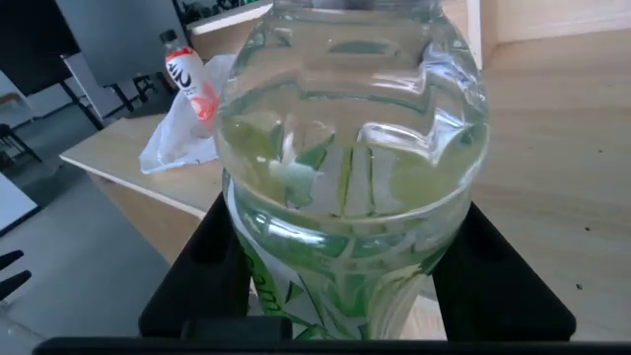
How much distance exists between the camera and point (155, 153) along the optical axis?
25.76 inches

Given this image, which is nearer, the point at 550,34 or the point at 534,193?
the point at 534,193

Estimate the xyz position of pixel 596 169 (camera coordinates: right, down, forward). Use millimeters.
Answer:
(259, -8, 294)

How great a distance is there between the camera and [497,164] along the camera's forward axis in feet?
1.119

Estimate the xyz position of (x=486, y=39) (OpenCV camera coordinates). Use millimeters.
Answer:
(271, -215, 504)

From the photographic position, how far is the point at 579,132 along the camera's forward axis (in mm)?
334

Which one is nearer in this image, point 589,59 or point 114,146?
point 589,59

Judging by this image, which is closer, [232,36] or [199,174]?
[199,174]

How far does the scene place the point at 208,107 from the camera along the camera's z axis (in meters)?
0.663

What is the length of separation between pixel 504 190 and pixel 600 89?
0.194 metres

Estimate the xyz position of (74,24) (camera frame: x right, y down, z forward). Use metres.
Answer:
(-0.780, -0.501, 1.056)

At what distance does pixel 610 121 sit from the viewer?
329mm

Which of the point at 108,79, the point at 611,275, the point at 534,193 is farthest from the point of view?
the point at 108,79

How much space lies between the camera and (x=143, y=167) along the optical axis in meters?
0.638

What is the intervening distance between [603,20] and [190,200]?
0.660 meters

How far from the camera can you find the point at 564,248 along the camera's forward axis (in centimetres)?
25.3

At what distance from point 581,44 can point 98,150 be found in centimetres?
115.1

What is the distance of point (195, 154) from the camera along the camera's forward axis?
563 mm

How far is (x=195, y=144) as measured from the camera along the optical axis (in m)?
0.664

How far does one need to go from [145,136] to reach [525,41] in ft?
2.918

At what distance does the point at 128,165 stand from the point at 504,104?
30.11 inches

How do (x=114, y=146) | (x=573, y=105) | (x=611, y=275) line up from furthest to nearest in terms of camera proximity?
(x=114, y=146) → (x=573, y=105) → (x=611, y=275)

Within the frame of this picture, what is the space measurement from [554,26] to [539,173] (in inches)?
12.66
